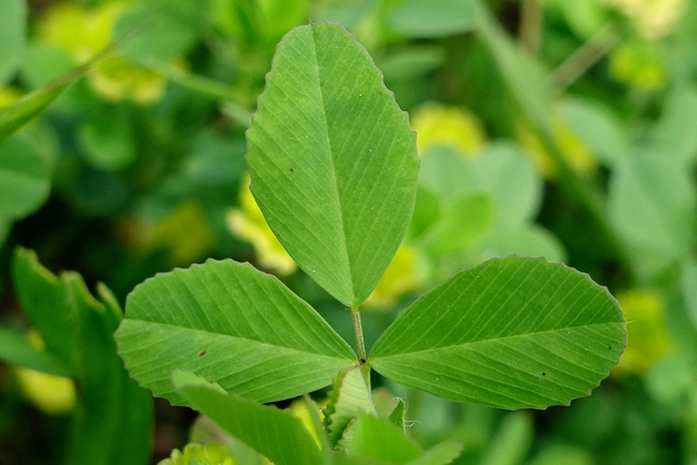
[INFO] physical length of the green leaflet at (332, 161): 14 mm
[INFO] the green leaflet at (332, 161) grip opening: 8 mm
